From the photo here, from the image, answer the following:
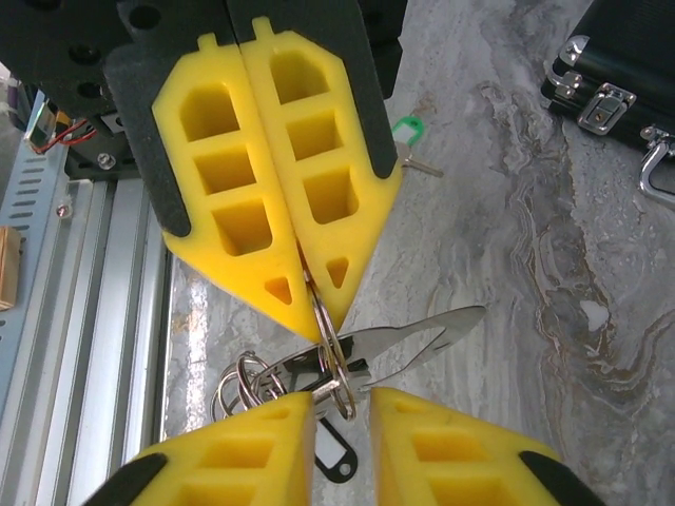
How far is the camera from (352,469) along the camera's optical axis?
9.44 inches

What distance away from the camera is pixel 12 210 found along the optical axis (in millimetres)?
320

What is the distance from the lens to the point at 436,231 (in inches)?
12.20

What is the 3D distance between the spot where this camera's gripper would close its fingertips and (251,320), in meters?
0.197

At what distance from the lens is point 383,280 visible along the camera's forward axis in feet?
0.961

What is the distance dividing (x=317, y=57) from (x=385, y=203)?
3.3 centimetres

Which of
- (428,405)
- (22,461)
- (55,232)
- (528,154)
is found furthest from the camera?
(528,154)

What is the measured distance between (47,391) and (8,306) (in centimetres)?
6.9

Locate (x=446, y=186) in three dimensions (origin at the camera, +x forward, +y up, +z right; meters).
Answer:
(0.328, 0.054, 0.086)

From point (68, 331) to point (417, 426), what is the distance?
288 mm

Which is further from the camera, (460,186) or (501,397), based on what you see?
(460,186)

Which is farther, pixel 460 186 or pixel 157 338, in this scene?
pixel 460 186

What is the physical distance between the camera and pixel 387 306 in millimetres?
285

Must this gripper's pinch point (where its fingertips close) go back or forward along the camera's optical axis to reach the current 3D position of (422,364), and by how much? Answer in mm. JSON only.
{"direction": "forward", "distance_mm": 172}

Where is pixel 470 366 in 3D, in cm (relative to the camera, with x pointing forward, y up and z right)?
(26.7, -7.3, 8.6)

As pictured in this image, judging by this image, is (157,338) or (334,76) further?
(157,338)

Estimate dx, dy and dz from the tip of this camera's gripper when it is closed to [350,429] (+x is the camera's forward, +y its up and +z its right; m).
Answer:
(0.157, -0.072, 0.006)

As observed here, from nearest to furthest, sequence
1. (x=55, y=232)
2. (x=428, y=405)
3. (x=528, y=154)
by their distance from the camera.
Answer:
(x=428, y=405) → (x=55, y=232) → (x=528, y=154)

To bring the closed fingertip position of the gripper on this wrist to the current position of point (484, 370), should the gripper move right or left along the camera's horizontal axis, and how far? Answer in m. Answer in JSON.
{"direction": "right", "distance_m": 0.093}

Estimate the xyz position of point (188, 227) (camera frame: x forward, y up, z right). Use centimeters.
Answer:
(8.2, 0.5, -3.0)

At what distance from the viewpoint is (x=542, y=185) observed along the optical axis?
1.073 ft

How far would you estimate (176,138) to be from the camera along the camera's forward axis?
3.16 inches

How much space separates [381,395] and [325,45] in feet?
0.239

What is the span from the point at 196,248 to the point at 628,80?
34.6 cm

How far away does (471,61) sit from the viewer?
1.276 feet

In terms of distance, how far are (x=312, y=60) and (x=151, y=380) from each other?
0.812 ft

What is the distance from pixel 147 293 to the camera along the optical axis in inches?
11.49
